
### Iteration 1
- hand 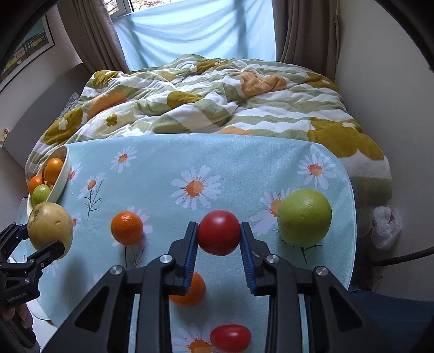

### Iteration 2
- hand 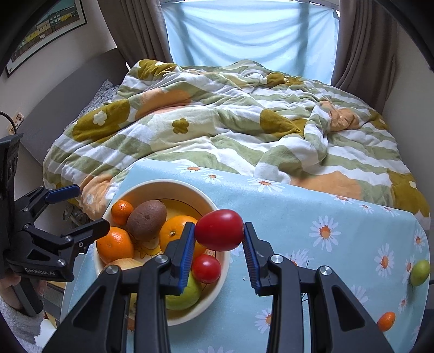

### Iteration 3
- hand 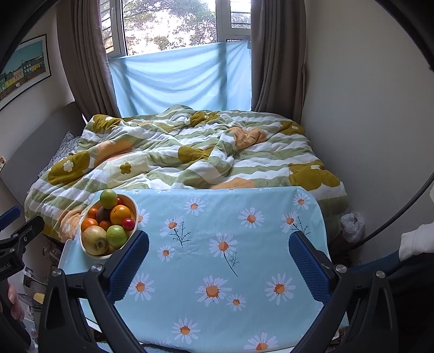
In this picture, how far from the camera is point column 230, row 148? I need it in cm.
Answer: Approx. 84.3 cm
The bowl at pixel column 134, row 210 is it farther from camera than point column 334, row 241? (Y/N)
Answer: N
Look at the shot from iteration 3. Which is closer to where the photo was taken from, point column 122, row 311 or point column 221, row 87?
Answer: Point column 122, row 311
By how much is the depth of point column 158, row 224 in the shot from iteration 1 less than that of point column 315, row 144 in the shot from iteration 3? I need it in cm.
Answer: 86.7 cm
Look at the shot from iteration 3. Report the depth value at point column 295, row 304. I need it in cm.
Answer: Approx. 24.2 cm
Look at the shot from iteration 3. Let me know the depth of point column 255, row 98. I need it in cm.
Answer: Approx. 129.0 cm
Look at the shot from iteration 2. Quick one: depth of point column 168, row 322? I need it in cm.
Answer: Approx. 13.3 cm
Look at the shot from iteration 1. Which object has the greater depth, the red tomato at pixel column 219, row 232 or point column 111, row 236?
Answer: Point column 111, row 236
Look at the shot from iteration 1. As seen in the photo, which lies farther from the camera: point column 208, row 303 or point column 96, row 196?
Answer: Point column 96, row 196
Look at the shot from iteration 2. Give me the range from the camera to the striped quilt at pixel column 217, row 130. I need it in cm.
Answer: Approx. 58.4 cm
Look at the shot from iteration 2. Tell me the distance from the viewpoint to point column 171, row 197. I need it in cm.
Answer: Approx. 24.2 cm
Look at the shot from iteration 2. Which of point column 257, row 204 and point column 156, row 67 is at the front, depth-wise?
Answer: Point column 257, row 204
